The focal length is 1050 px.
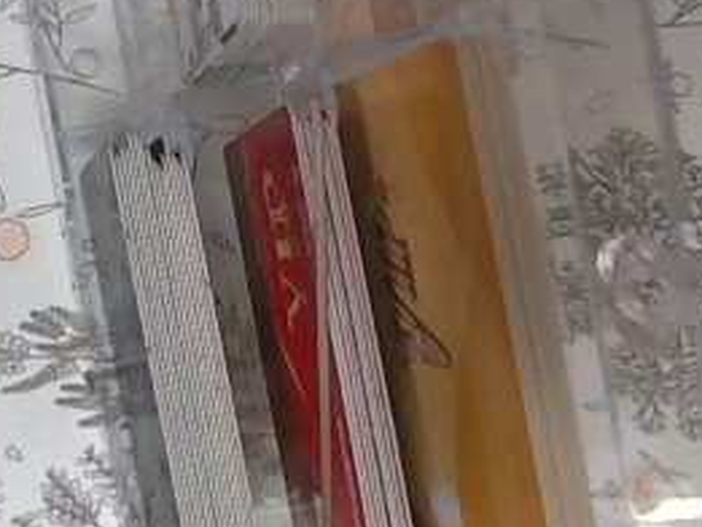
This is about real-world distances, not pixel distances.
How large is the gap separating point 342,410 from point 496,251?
3.7cm

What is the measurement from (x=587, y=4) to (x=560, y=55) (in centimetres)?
1.5

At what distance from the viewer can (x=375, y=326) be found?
187 millimetres

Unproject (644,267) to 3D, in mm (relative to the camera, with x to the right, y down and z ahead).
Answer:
(71, 1, 259)

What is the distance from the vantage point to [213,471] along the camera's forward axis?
0.188 meters

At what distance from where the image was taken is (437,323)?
0.171m

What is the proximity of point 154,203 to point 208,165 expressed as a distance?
0.050m

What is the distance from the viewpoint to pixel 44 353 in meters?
0.239

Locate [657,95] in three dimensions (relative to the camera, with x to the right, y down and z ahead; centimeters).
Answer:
(7.5, -4.1, 26.0)

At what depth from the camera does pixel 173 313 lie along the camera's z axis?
0.616 ft

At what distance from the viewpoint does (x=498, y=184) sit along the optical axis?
0.507 feet

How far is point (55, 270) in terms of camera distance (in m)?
0.239

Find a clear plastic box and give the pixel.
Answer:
[619,159]

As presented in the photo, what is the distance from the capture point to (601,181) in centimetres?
25.7

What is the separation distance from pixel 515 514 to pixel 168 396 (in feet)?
0.212

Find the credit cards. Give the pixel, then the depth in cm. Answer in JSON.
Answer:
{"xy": [283, 307], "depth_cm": 19.1}
